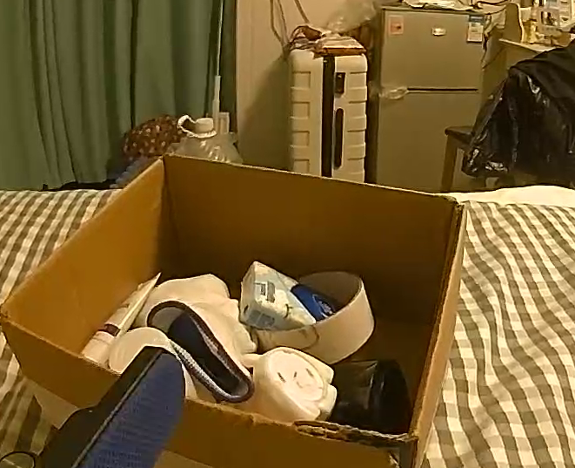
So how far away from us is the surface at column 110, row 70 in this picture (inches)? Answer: The depth is 84.9in.
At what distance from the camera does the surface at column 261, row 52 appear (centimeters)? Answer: Close to 210.6cm.
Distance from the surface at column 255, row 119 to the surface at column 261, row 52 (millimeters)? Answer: Somewhere around 281mm.
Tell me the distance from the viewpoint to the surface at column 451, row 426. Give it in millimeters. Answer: Roughly 288mm.
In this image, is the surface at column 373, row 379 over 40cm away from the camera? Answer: No.
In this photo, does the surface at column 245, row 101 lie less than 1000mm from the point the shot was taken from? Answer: No.
